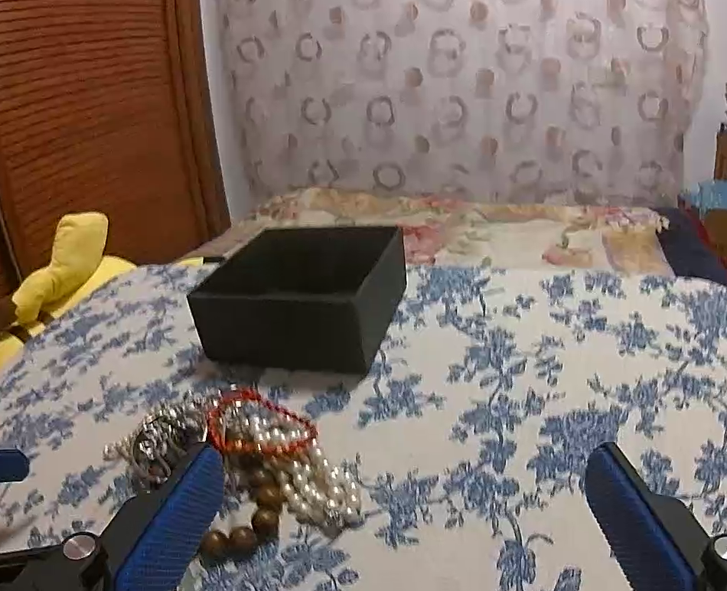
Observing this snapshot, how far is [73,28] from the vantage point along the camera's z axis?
0.845 metres

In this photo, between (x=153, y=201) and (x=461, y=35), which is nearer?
(x=153, y=201)

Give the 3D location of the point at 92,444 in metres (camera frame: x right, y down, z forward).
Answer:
(-0.185, 0.096, 0.269)

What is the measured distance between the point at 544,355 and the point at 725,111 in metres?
2.228

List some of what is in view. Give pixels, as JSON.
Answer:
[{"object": "red cord bracelet", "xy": [262, 421]}]

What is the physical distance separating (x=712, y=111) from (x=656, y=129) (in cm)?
33.9

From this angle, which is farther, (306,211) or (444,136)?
(444,136)

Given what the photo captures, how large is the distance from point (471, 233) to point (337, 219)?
1.385 ft

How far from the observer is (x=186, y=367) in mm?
339

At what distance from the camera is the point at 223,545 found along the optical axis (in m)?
0.189

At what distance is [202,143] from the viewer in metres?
1.434

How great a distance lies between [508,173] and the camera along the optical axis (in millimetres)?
2061

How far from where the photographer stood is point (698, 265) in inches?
37.89

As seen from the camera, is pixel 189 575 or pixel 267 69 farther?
pixel 267 69

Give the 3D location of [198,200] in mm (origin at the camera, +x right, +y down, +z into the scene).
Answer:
(-538, -309, 1451)

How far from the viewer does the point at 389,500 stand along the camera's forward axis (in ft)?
0.697

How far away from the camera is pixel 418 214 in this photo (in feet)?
4.722

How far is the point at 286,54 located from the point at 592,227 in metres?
1.654
